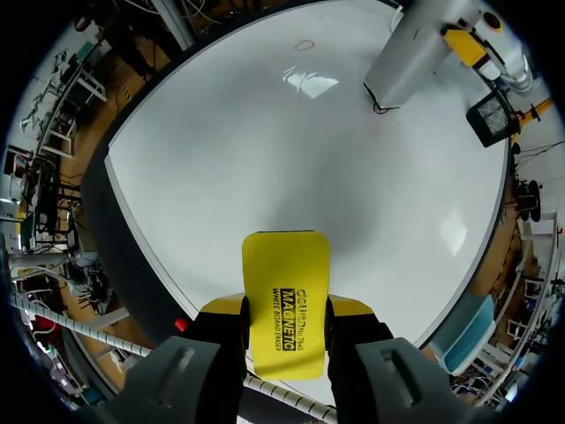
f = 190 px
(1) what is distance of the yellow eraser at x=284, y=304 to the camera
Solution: around 0.091 meters
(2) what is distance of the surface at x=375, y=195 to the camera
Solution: around 0.179 meters
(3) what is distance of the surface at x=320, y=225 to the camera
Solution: around 0.180 meters
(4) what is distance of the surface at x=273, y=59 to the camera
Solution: around 0.200 meters
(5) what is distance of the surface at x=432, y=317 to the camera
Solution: around 0.162 meters
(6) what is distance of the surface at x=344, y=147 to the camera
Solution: around 0.185 meters
